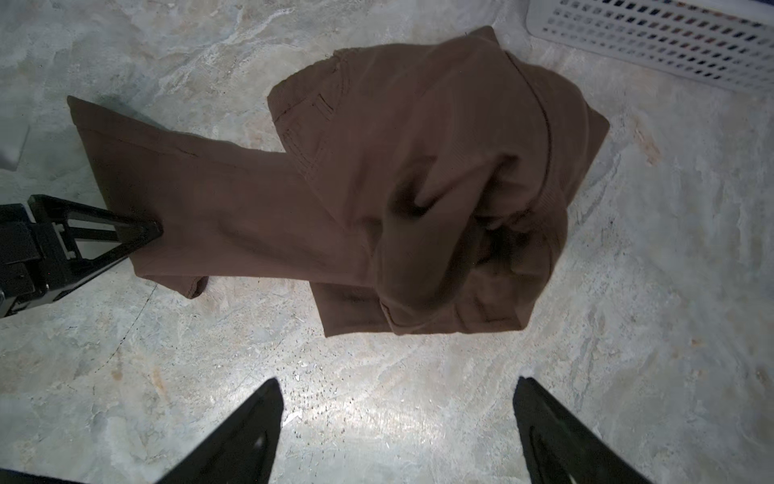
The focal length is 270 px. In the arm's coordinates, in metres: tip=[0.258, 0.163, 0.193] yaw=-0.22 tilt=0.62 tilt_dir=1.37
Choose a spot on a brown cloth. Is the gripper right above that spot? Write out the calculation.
Brown cloth: pixel (450, 210)
Where the gripper would land: (396, 320)
Gap right in the image ≈ 0.027 m
Gap up in the image ≈ 0.070 m
Image right, in the arm's axes = (cos(yaw), sin(yaw)) = (cos(-0.22), sin(-0.22)) = (0.976, -0.218)
Image up, in the arm's axes = (-sin(yaw), cos(yaw)) = (0.218, 0.976)
Move = gap right × image right + gap up × image up = 0.027 × (0.976, -0.218) + 0.070 × (0.218, 0.976) = (0.042, 0.062) m
New position = tip + move = (0.258, 0.163) + (0.042, 0.062) = (0.300, 0.225) m
Length of the move = √(0.042² + 0.062²) = 0.075 m
Lined up (within 0.02 m)? 0.075 ≥ 0.02, so no
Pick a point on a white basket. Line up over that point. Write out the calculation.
White basket: pixel (713, 47)
Where the gripper would land: (396, 320)
Gap right in the image ≈ 0.303 m
Gap up in the image ≈ 0.243 m
Image right, in the arm's axes = (cos(yaw), sin(yaw)) = (cos(-0.22), sin(-0.22)) = (0.976, -0.218)
Image up, in the arm's axes = (-sin(yaw), cos(yaw)) = (0.218, 0.976)
Move = gap right × image right + gap up × image up = 0.303 × (0.976, -0.218) + 0.243 × (0.218, 0.976) = (0.349, 0.171) m
New position = tip + move = (0.258, 0.163) + (0.349, 0.171) = (0.607, 0.334) m
Length of the move = √(0.349² + 0.171²) = 0.389 m
Lined up before moving (within 0.02 m)? 0.389 ≥ 0.02, so no
